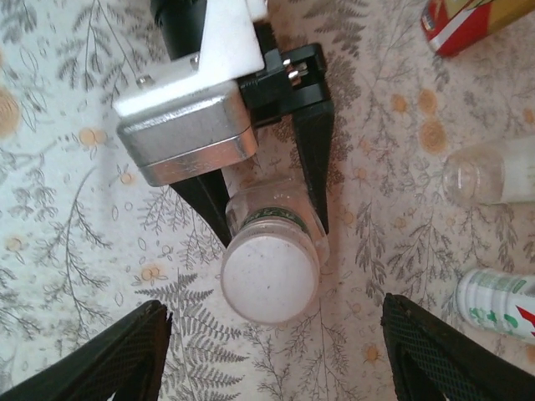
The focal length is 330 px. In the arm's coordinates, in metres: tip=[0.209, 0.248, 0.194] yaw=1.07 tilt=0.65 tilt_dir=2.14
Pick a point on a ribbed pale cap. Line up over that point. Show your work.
Ribbed pale cap: at (268, 281)
Spot straight below the gripper: (247, 294)
Gap right in the picture ≈ 0.007 m
Gap up in the picture ≈ 0.005 m
Picture right, in the arm's axes = (cos(yaw), sin(yaw)) = (cos(1.07), sin(1.07)) = (0.480, 0.877)
Picture up, in the arm's axes = (-sin(yaw), cos(yaw)) = (-0.877, 0.480)
Move = gap right · picture right + gap up · picture up = 0.007 · (0.480, 0.877) + 0.005 · (-0.877, 0.480) = (-0.001, 0.009) m
New position = tip + move = (0.209, 0.248) + (-0.001, 0.009) = (0.208, 0.257) m
Length of the move = √((-0.001)² + 0.009²) = 0.009 m
Lined up to begin with (within 0.02 m)? 0.009 < 0.02, so yes
